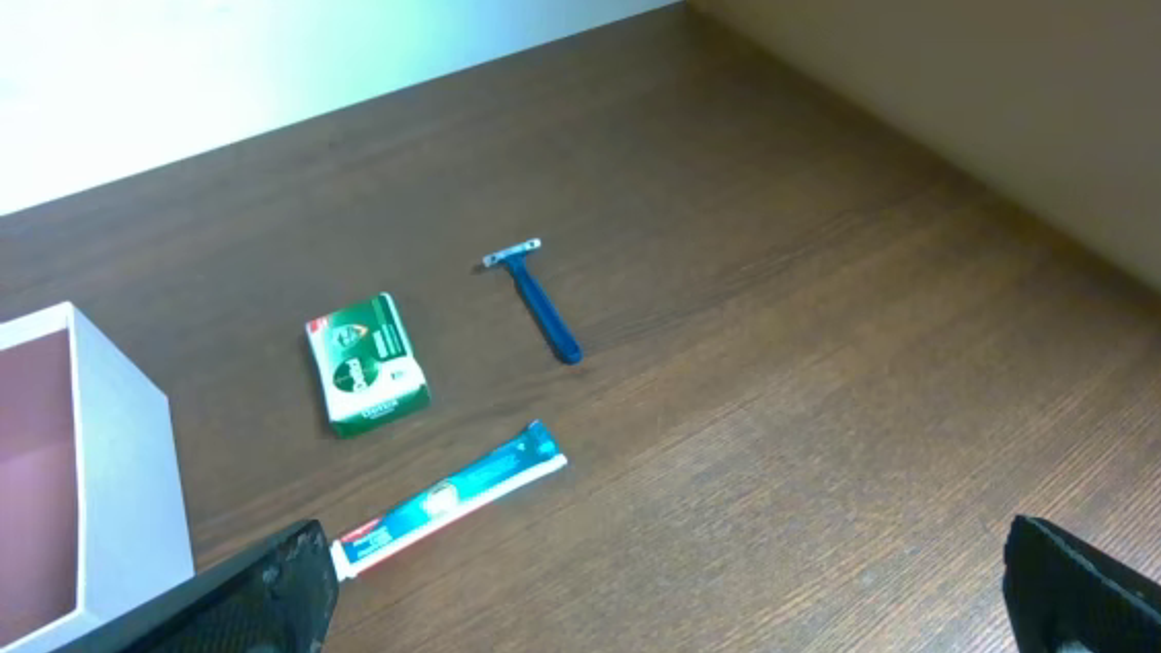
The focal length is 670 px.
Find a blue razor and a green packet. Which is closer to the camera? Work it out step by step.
Blue razor: at (508, 255), depth ~ 49.9 cm
Green packet: at (372, 378), depth ~ 40.2 cm
Comparison: 40.2 < 49.9
Closer to the camera: green packet
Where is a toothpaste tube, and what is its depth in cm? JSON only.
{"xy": [527, 458], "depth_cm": 38.3}
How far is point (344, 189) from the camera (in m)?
0.571
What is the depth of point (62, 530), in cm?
36.9
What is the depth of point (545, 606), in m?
0.338
